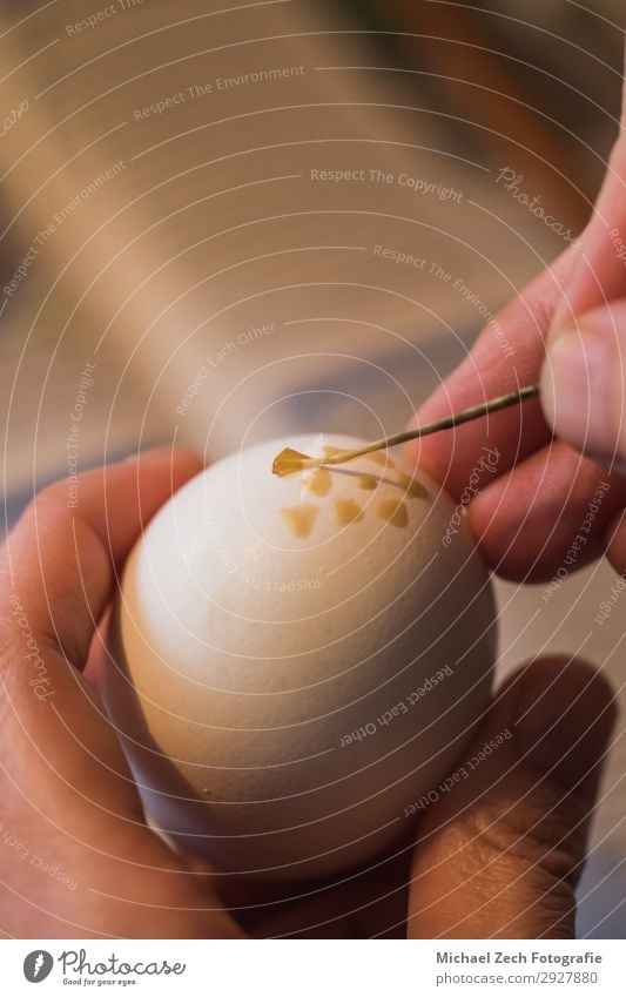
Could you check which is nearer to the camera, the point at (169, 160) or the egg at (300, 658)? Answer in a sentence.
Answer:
The closer one is the egg at (300, 658).
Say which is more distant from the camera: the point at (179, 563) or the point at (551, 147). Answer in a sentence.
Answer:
That would be the point at (551, 147).
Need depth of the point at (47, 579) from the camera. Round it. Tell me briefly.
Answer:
About 0.17 metres.
